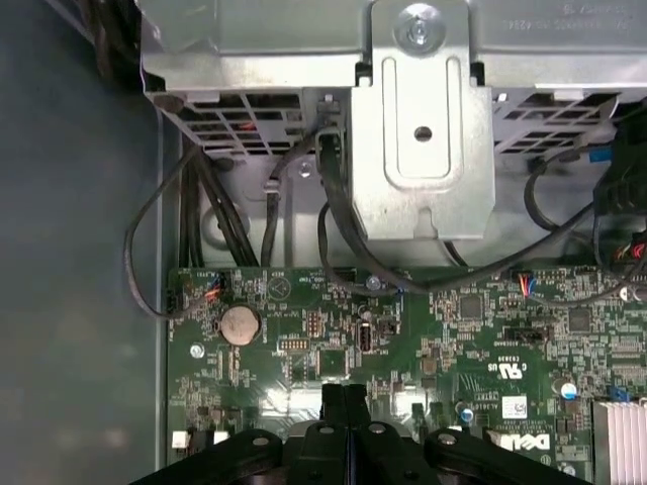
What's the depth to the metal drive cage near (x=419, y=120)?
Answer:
About 5.3 inches.
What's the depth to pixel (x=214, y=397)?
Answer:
About 8.4 inches.
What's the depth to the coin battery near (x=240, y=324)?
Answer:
About 8.2 inches.
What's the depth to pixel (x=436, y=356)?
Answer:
About 8.3 inches.
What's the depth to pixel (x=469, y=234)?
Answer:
About 5.3 inches.
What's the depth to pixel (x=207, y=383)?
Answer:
About 8.4 inches.
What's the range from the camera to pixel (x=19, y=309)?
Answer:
About 4.4 inches.
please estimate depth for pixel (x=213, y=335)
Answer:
About 8.4 inches.
